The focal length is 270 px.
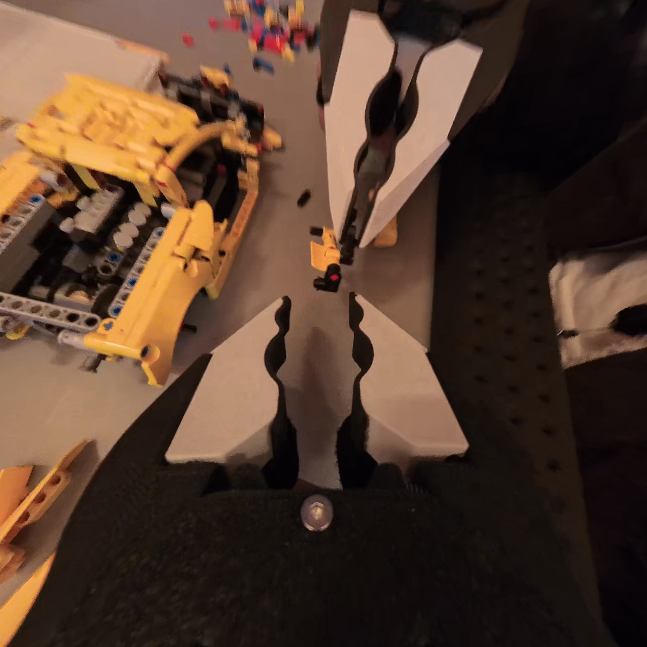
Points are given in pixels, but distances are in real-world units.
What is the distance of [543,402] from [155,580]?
22.3cm

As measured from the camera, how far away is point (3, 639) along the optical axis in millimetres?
107

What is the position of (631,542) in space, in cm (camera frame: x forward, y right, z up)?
(16.4, 18.6, -13.3)

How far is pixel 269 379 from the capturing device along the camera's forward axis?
0.272 feet

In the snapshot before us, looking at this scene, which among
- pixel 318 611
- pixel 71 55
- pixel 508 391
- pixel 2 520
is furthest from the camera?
pixel 71 55

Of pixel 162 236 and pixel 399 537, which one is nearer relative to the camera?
pixel 399 537

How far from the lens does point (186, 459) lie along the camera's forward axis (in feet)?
0.20

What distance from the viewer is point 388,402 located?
7.6cm

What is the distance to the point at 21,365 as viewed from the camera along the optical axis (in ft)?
0.49

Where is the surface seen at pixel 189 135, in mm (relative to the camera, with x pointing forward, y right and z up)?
(149, -73, 103)

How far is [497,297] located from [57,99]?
0.29 meters

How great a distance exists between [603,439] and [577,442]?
0.01 metres

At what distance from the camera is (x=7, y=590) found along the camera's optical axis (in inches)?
4.65

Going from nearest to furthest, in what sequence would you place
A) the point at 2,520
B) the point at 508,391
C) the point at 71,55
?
1. the point at 2,520
2. the point at 508,391
3. the point at 71,55

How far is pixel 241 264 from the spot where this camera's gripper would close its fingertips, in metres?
0.08

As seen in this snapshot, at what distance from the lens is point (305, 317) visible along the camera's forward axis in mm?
194

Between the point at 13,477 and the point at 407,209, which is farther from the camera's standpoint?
the point at 407,209

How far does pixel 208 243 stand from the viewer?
15.1 centimetres

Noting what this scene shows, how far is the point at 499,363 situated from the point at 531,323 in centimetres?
4.9

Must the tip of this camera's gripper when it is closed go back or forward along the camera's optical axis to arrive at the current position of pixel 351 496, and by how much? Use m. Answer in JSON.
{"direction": "back", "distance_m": 0.101}

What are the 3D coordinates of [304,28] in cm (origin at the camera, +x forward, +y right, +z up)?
(32.5, -2.3, 35.3)

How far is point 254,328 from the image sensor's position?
10.6 centimetres

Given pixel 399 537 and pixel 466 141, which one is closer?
pixel 399 537

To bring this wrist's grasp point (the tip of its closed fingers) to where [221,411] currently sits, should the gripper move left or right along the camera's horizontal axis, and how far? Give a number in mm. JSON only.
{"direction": "left", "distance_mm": 27}

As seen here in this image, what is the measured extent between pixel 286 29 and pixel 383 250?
0.31 m

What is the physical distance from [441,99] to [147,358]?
0.18 meters

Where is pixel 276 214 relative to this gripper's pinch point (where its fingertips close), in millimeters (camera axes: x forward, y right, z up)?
(71, -39, 75)
